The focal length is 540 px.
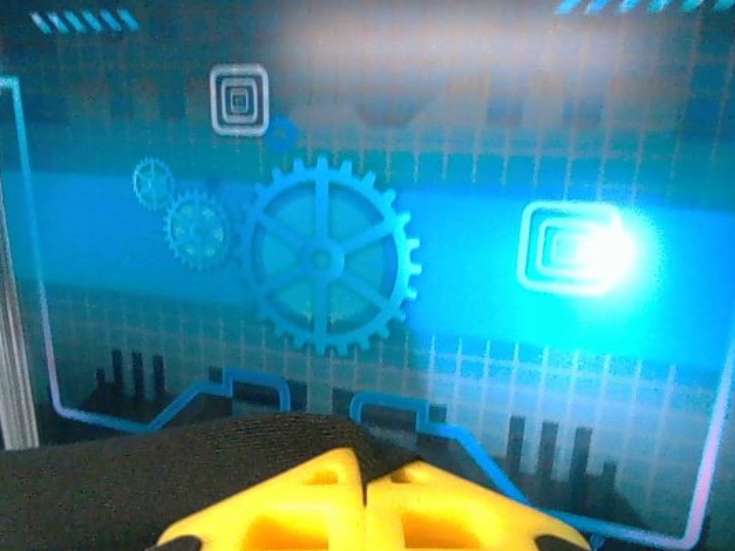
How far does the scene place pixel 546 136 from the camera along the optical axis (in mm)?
649

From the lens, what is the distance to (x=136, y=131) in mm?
806

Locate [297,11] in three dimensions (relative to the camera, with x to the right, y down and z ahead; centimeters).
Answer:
(-9.1, -34.3, 69.5)

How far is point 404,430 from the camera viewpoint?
79.8 cm

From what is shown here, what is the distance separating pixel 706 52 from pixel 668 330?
0.317m

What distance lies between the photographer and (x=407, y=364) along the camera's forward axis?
0.772 m

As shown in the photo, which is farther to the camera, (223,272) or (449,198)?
(223,272)

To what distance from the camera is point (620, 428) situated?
0.703 metres

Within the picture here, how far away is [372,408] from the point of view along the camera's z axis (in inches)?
31.68

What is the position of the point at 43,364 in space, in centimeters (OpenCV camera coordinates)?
(-59.8, 16.5, 97.4)

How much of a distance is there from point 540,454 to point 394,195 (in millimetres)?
408

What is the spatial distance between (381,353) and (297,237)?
20.7 centimetres

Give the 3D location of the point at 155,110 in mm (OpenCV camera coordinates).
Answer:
(-314, -245, 789)

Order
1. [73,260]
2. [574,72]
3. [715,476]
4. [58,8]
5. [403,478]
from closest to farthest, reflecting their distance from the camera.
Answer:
1. [403,478]
2. [574,72]
3. [715,476]
4. [58,8]
5. [73,260]

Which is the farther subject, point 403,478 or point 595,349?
point 595,349

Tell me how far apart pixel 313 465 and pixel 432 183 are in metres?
0.644

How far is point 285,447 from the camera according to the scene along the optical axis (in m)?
0.117

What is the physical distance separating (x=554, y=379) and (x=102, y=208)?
0.734 metres

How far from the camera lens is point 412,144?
697mm

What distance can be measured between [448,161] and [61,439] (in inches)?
34.81

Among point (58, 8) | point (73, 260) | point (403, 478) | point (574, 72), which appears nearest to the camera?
point (403, 478)

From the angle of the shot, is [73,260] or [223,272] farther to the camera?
[73,260]

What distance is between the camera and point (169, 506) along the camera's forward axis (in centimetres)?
12.5
